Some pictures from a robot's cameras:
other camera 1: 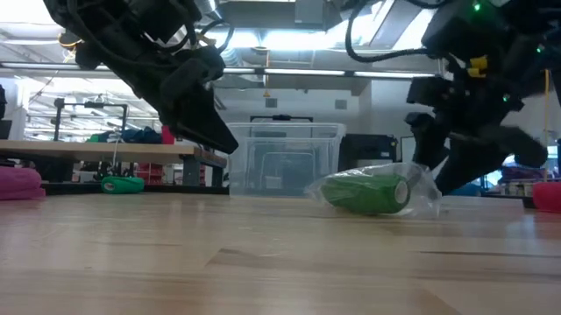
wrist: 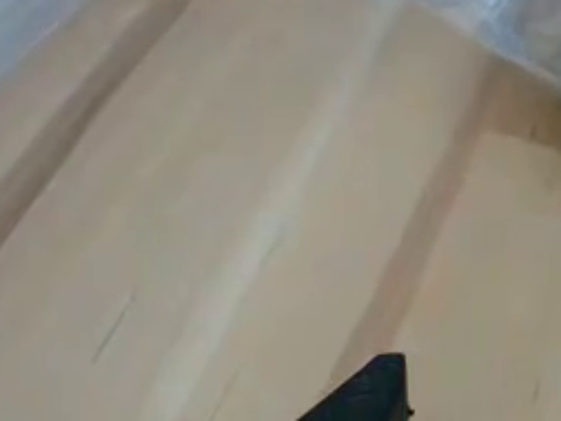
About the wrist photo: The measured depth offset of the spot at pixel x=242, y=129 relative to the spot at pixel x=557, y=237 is 0.037 m.
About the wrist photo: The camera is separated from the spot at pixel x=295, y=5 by 0.272 m.
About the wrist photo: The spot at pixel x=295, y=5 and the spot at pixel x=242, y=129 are 0.061 m apart.
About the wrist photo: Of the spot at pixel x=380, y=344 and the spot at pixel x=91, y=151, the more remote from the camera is the spot at pixel x=91, y=151.
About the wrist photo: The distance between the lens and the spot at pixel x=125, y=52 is 0.265 m.
